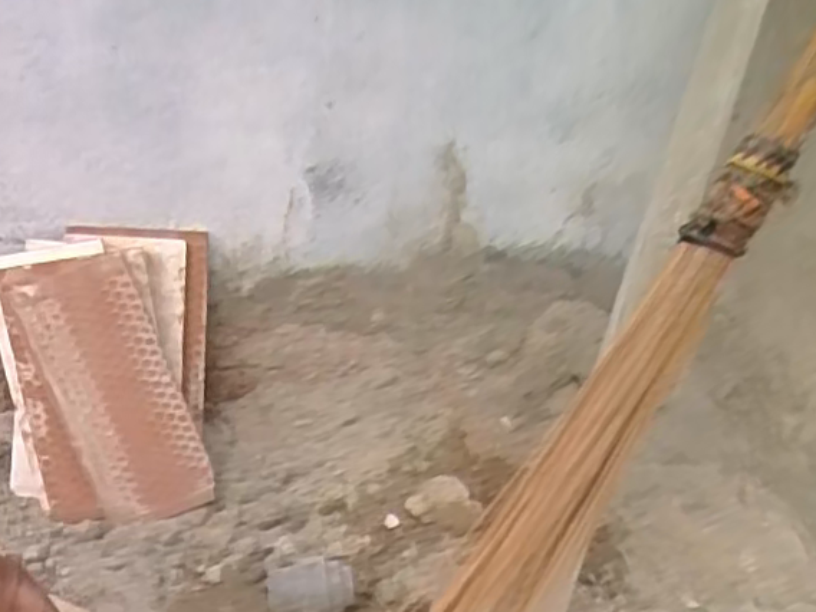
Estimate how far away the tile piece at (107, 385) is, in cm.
80.1
